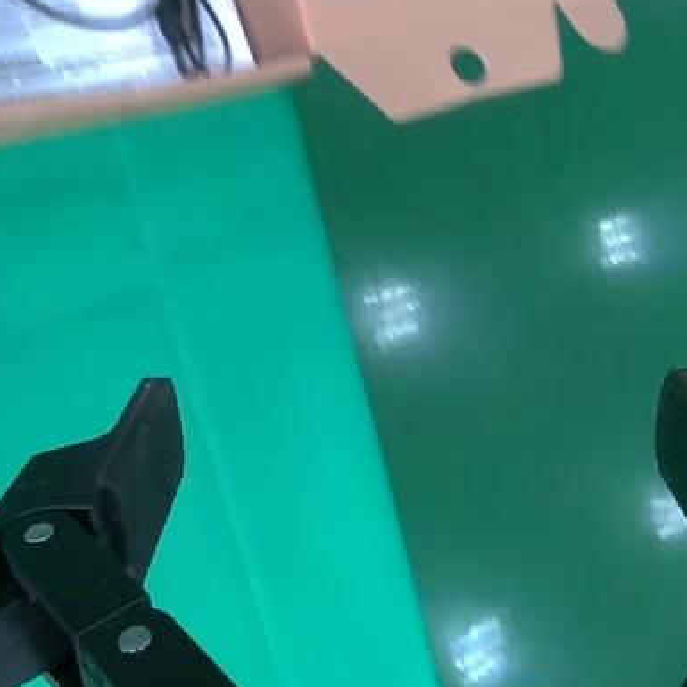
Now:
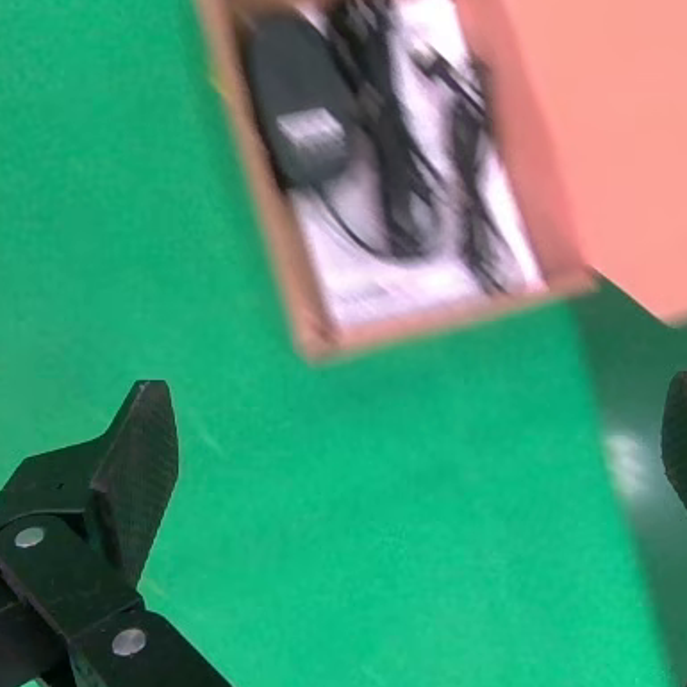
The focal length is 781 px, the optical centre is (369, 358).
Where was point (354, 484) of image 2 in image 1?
[4, 315]
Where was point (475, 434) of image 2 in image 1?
[171, 254]
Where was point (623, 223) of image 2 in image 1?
out of view
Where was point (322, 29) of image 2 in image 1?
out of view
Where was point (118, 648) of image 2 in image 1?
on the gripper
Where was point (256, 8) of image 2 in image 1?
out of view
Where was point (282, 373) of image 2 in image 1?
out of view
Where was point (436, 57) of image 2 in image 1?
out of view
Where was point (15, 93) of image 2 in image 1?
out of view
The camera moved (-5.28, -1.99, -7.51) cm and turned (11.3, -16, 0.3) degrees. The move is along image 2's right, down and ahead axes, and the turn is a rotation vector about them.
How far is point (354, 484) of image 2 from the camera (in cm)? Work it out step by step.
In image 1: (4, 315)
Lens distortion: small
With the camera's turn undone = (4, 315) rotated by (-11.3, 16, -0.3) degrees = (243, 469)
Shift in x = 243 - 354 = -111 px
Pixels from centre = 243 - 369 = -126 px
Depth = (focal length * move right - pixels from centre * move ahead) / shift = (781 * (-5.28) - (-126) * (-7.51)) / (-111) = (-4123.68 - 946.26) / (-111) = -5069.94 / (-111) = 45.7 cm
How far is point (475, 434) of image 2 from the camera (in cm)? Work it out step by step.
In image 1: (171, 254)
Lens distortion: small
With the camera's turn undone = (171, 254) rotated by (-11.3, 16, -0.3) degrees = (394, 411)
Shift in x = 394 - 475 = -81 px
Pixels from centre = 394 - 369 = 25 px
Depth = (focal length * move right - pixels from centre * move ahead) / shift = (781 * (-5.28) - 25 * (-7.51)) / (-81) = (-4123.68 - (-187.75)) / (-81) = -3935.93 / (-81) = 48.6 cm
